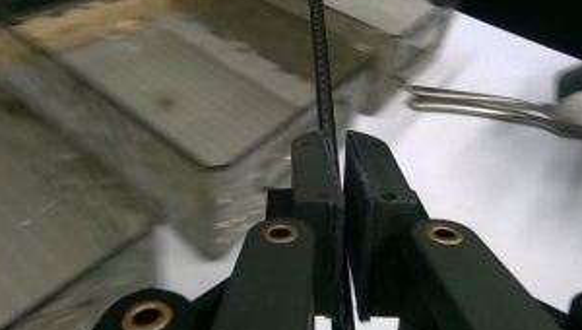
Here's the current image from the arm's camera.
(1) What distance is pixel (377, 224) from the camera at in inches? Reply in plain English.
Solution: Pixel (377, 224) sits about 3.0 in away.
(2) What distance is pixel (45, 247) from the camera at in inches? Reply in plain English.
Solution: Pixel (45, 247) sits about 9.1 in away.
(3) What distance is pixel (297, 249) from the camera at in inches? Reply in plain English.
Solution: Pixel (297, 249) sits about 2.6 in away.
